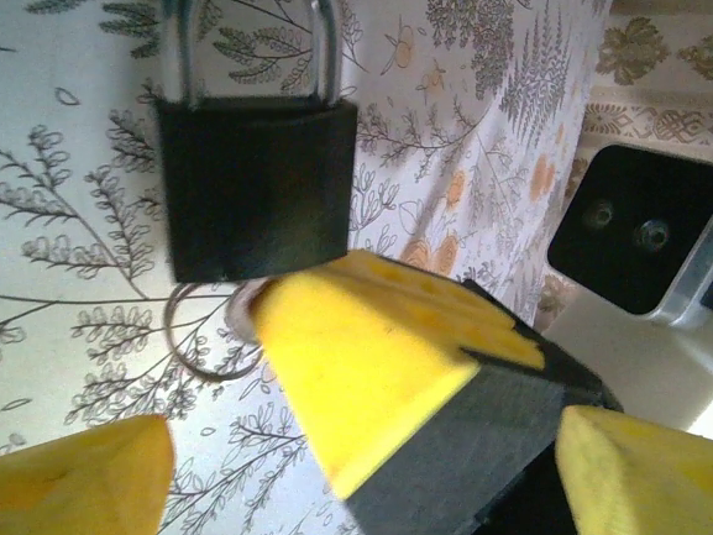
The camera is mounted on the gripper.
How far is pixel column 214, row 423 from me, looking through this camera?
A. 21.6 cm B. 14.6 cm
B
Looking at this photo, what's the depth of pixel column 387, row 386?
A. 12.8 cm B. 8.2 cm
B
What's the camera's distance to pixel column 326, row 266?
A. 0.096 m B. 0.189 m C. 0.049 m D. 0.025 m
A
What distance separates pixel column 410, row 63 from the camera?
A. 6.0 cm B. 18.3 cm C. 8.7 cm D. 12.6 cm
B
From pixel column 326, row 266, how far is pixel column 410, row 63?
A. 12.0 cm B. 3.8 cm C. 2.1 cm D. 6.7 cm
A
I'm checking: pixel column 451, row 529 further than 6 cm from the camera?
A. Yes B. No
A
